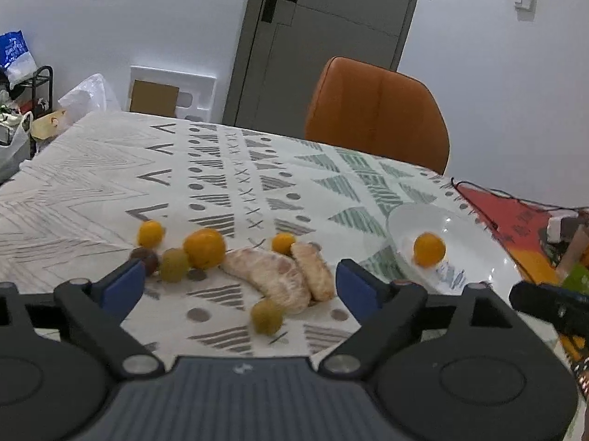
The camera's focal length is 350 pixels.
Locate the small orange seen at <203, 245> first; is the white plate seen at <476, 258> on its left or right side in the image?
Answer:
Right.
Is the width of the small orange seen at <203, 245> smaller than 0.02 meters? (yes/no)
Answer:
No.
